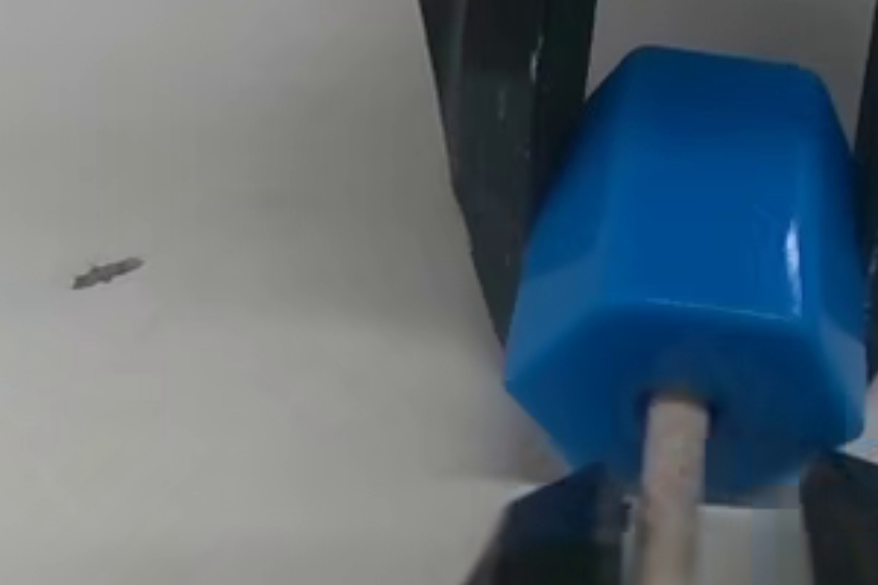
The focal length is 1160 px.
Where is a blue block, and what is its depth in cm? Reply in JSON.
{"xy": [692, 253], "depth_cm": 9.2}
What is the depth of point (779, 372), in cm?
9.3
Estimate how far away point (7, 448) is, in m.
0.115
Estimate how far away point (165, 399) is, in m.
0.118
